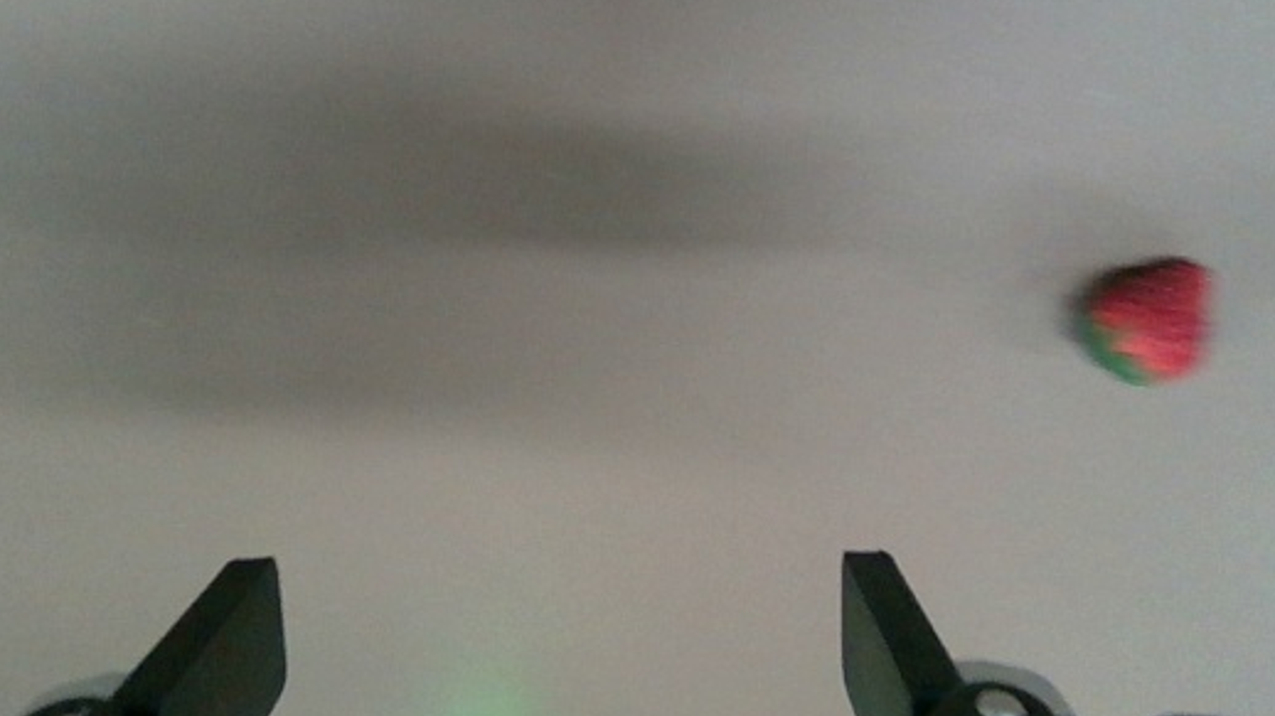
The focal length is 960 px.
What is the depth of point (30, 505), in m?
0.383
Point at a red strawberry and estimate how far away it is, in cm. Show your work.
Pixel: (1148, 311)
Opposite edges: (1145, 264), (1145, 382)
Size in the image = 382 - 264 = 118 px
Real size: about 3.4 cm
Distance = focal length * real size / size in the image = 960 * 3.4 / 118 = 27.7 cm
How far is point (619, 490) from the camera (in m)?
0.348
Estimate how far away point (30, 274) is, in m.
0.322
